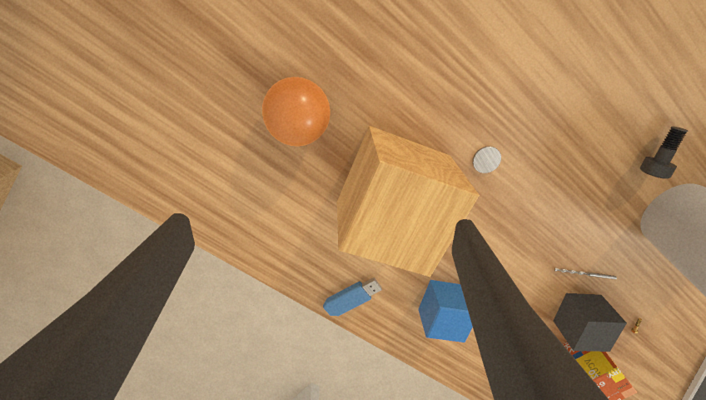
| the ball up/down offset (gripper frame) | Up 0.006 m |
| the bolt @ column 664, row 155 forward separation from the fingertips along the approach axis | 0.146 m |
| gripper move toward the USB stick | Right 0.006 m, down 0.158 m, forward 0.133 m |
